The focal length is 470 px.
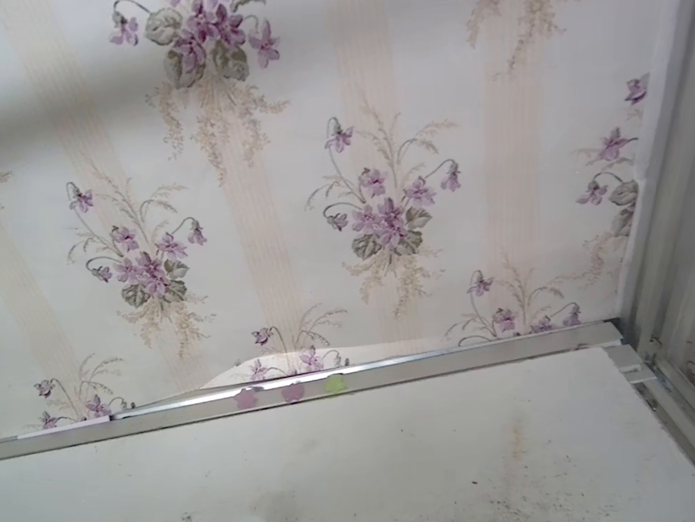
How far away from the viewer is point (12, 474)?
0.41m

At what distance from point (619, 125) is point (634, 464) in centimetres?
24.4

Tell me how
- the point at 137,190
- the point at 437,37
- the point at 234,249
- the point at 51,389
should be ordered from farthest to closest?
the point at 51,389 → the point at 234,249 → the point at 137,190 → the point at 437,37

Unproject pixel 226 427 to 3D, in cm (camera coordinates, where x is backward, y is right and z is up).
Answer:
(-41.5, -11.2, -14.3)

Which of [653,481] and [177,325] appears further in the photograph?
[177,325]

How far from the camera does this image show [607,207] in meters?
0.45

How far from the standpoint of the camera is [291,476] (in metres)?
0.36

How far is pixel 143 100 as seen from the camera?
0.37 metres

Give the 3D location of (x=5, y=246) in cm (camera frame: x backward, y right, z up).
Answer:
(-41.0, -31.8, 1.3)

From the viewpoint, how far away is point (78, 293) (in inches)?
17.30

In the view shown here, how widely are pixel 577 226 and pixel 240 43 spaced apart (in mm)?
328

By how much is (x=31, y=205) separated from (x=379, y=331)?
0.34 metres

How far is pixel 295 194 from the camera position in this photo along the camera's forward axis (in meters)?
0.42

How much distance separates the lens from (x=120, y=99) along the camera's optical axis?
0.37m

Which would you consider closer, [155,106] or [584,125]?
[155,106]

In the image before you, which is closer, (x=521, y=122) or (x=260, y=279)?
(x=521, y=122)

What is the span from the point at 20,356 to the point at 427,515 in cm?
42.7

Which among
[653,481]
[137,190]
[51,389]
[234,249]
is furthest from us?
[51,389]

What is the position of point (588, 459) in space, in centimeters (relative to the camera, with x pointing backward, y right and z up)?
(-34.0, 16.7, -13.1)

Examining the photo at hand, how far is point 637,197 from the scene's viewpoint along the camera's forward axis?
0.44 metres

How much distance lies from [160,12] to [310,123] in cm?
13.3

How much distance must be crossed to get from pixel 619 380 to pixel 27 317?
21.26 inches

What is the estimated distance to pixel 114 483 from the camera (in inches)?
15.04
